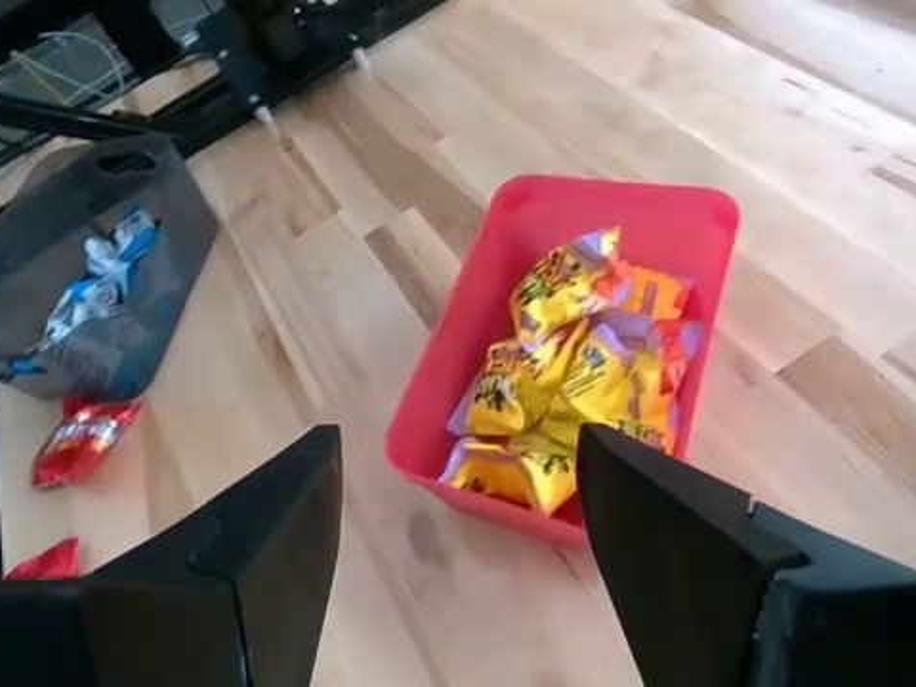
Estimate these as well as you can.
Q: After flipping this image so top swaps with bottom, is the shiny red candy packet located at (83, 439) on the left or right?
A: left
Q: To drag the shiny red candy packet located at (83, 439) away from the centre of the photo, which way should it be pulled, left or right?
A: left
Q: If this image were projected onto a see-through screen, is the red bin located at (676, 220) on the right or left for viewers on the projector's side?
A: right
